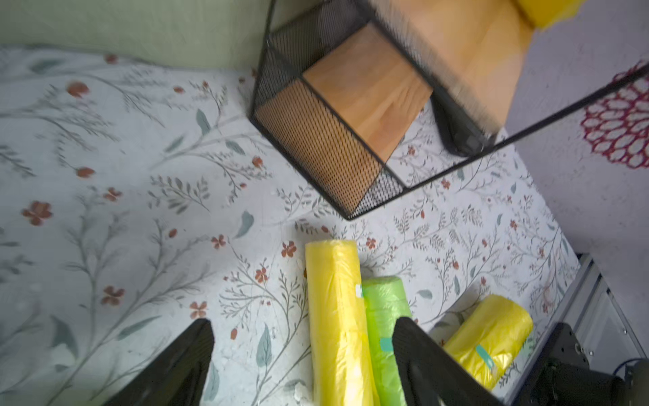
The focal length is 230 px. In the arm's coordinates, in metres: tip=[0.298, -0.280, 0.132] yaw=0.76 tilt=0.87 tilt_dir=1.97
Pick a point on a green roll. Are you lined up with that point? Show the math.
Green roll: pixel (384, 293)
Spot straight below the gripper: (255, 305)
Error right in the picture ≈ 0.114 m
Error up in the picture ≈ 0.008 m
Picture right, in the arm's axes = (cos(yaw), sin(yaw)) = (cos(0.76), sin(0.76)) = (0.725, 0.689)
Picture up, in the arm's axes = (-sin(yaw), cos(yaw)) = (-0.689, 0.725)
Move = error right × picture right + error up × picture up = 0.114 × (0.725, 0.689) + 0.008 × (-0.689, 0.725) = (0.077, 0.084) m
New position = tip + move = (0.298, -0.280) + (0.077, 0.084) = (0.375, -0.196) m
Distance to move = √(0.077² + 0.084²) = 0.114 m
Lined up (within 0.02 m)? 0.114 ≥ 0.02, so no
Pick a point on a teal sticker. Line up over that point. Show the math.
Teal sticker: pixel (481, 350)
Spot straight below the gripper: (255, 305)
Error right in the picture ≈ 0.235 m
Error up in the picture ≈ -0.047 m
Picture right, in the arm's axes = (cos(yaw), sin(yaw)) = (cos(0.76), sin(0.76)) = (0.725, 0.689)
Picture up, in the arm's axes = (-sin(yaw), cos(yaw)) = (-0.689, 0.725)
Move = error right × picture right + error up × picture up = 0.235 × (0.725, 0.689) + (-0.047) × (-0.689, 0.725) = (0.203, 0.128) m
New position = tip + move = (0.298, -0.280) + (0.203, 0.128) = (0.501, -0.152) m
Distance to move = √(0.203² + 0.128²) = 0.240 m
Already lined up (within 0.02 m)? 0.240 ≥ 0.02, so no
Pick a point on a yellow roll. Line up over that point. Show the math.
Yellow roll: pixel (343, 379)
Spot straight below the gripper: (255, 305)
Error right in the picture ≈ 0.063 m
Error up in the picture ≈ -0.049 m
Picture right, in the arm's axes = (cos(yaw), sin(yaw)) = (cos(0.76), sin(0.76)) = (0.725, 0.689)
Picture up, in the arm's axes = (-sin(yaw), cos(yaw)) = (-0.689, 0.725)
Move = error right × picture right + error up × picture up = 0.063 × (0.725, 0.689) + (-0.049) × (-0.689, 0.725) = (0.079, 0.008) m
New position = tip + move = (0.298, -0.280) + (0.079, 0.008) = (0.377, -0.272) m
Distance to move = √(0.079² + 0.008²) = 0.079 m
Already lined up (within 0.02 m)? 0.079 ≥ 0.02, so no
